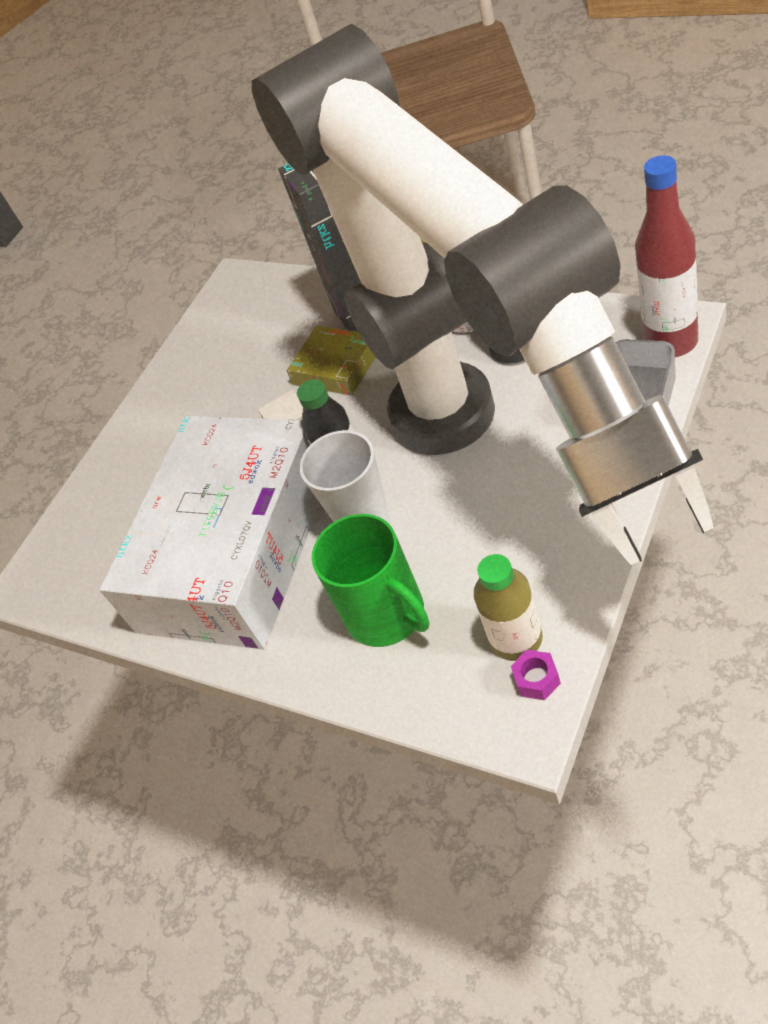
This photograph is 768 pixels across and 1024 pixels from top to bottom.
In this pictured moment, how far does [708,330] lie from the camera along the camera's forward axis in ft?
3.84

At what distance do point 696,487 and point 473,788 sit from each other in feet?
3.52

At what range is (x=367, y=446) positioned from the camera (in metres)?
1.06

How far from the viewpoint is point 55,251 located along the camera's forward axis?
10.134 ft

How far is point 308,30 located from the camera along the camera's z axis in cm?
229.5

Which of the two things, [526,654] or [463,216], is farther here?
[526,654]

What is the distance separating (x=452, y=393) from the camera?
1126 mm

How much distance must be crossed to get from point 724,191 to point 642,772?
58.27 inches

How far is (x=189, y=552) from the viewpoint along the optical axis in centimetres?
105.3

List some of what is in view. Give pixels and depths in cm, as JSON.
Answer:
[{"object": "box", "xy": [216, 533], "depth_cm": 105.9}, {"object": "mug", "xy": [376, 597], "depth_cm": 96.4}]

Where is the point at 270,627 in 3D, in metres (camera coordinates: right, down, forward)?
(-0.116, 0.118, 1.071)

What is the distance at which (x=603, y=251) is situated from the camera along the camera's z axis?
75.9cm

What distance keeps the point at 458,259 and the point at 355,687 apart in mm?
437

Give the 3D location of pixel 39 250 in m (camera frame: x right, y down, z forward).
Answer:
(-1.028, -0.780, 3.115)

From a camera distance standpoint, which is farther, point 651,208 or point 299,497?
point 299,497

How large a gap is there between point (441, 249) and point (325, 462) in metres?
0.33

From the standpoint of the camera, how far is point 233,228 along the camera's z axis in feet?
9.59

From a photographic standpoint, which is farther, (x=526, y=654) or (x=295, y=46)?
(x=295, y=46)
